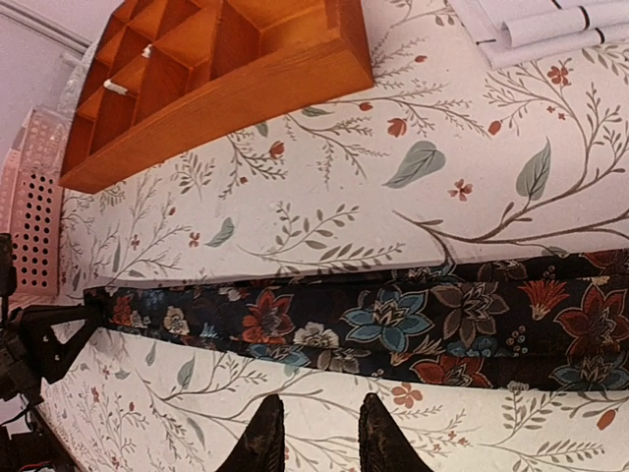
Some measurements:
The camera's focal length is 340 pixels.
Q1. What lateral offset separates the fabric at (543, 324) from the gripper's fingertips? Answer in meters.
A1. Right by 0.091 m.

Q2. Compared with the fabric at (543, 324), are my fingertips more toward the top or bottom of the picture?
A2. Bottom.

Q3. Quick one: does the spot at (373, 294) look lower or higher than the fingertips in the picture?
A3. Higher.

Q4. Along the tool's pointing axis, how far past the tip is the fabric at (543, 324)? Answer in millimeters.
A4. Approx. 22 mm.

